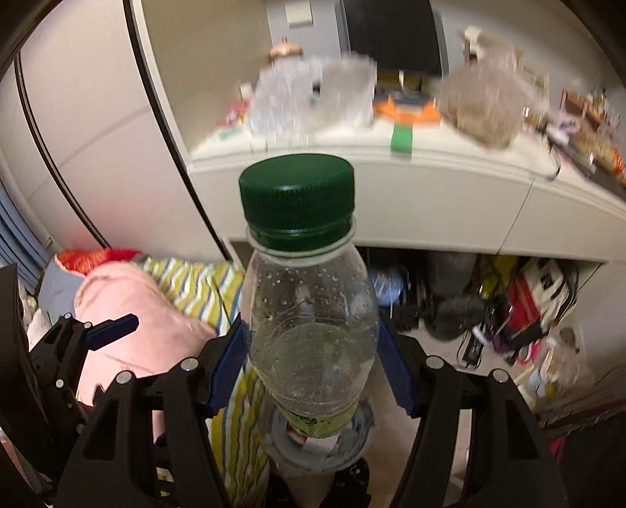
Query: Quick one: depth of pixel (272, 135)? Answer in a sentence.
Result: The estimated depth of pixel (272, 135) from the camera is 31.8 centimeters.
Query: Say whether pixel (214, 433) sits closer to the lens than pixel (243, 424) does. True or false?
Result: true
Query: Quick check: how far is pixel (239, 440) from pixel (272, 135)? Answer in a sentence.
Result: The actual distance between pixel (239, 440) and pixel (272, 135) is close to 63.9 centimeters.
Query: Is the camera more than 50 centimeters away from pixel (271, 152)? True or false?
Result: false
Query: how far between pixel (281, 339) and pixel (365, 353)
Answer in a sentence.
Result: The segment joining pixel (281, 339) and pixel (365, 353) has a length of 3.2 centimeters.
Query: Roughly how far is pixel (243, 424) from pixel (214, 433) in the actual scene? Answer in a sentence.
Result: A string stretched from pixel (243, 424) to pixel (214, 433) would measure 9.7 centimeters.
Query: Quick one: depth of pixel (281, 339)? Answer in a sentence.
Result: Along the camera's viewing axis, pixel (281, 339) is 7.5 centimeters out.
